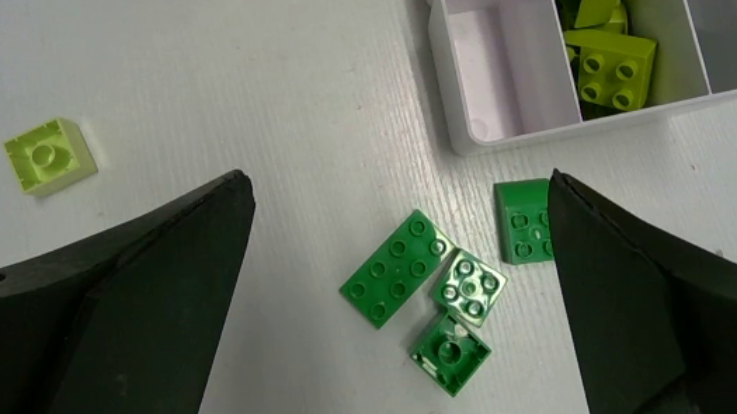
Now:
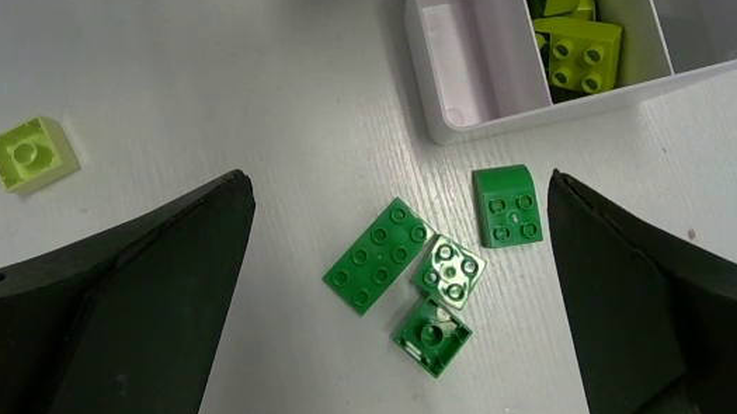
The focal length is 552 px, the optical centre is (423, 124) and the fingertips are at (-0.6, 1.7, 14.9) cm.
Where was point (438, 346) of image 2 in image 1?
[456, 364]
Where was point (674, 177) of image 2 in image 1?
[702, 195]
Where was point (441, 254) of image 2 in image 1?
[461, 269]
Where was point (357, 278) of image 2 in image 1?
[374, 291]
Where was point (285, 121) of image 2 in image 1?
[304, 128]
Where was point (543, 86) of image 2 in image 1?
[572, 100]
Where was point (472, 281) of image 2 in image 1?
[492, 297]
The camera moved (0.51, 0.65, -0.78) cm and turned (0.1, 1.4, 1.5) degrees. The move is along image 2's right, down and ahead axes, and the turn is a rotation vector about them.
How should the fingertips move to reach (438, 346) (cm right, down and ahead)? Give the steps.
In image 1: (456, 364)
Lens distortion: small
Corrected for the turn = (456, 364) rotated by (-0.1, -1.4, -1.5) degrees = (449, 364)
Parallax in y = 364 − 346 = 18 px
Pixels from centre = 364 − 124 = 240 px
Depth = (focal length × move down − pixels from centre × move ahead) ÷ parallax = (552 × 0.65 − 240 × (-0.78)) ÷ 18 = (358.8 − (-187.2)) ÷ 18 = 546 ÷ 18 = 30.3 cm
Right of the camera = (x − centre x) × depth ÷ focal length = (438 − 423) × 30.3 ÷ 552 = 0.8 cm
Down from the camera = (y − centre y) × depth ÷ focal length = (346 − 124) × 30.3 ÷ 552 = 12.2 cm
Offset = (right, down, depth) − fingertips = (0.8, 12.2, 30.3) − (-0.6, 1.7, 14.9) = (1.4, 10.5, 15.4) cm
If I closed now, would that point be between the fingertips? no
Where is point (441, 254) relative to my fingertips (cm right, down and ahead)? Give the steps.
In image 1: (461, 269)
Lens distortion: small
Corrected for the turn = (461, 269) rotated by (-0.1, -1.4, -1.5) degrees = (451, 269)
Parallax in y = 269 − 254 = 15 px
Pixels from centre = 269 − 124 = 145 px
Depth = (focal length × move down − pixels from centre × move ahead) ÷ parallax = (552 × 0.65 − 145 × (-0.78)) ÷ 15 = (358.8 − (-113.1)) ÷ 15 = 471.9 ÷ 15 = 31.5 cm
Right of the camera = (x − centre x) × depth ÷ focal length = (441 − 423) × 31.5 ÷ 552 = 1.0 cm
Down from the camera = (y − centre y) × depth ÷ focal length = (254 − 124) × 31.5 ÷ 552 = 7.4 cm
Offset = (right, down, depth) − fingertips = (1.0, 7.4, 31.5) − (-0.6, 1.7, 14.9) = (1.6, 5.7, 16.6) cm
If I closed now, would that point be between the fingertips? no
